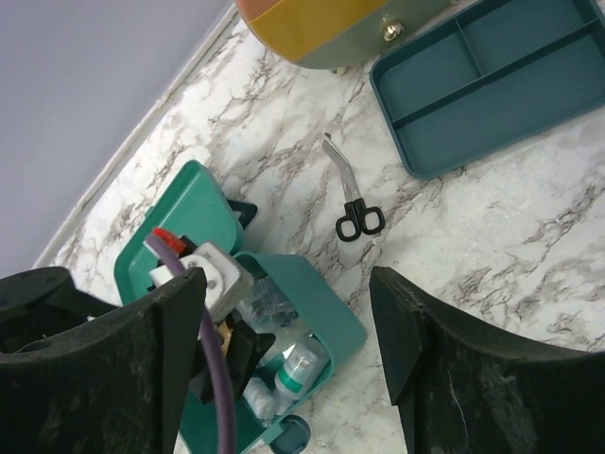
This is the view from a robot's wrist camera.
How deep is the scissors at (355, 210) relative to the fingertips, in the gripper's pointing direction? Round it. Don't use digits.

Twenty-three centimetres.

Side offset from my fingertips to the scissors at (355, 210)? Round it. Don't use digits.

Seven centimetres to the right.

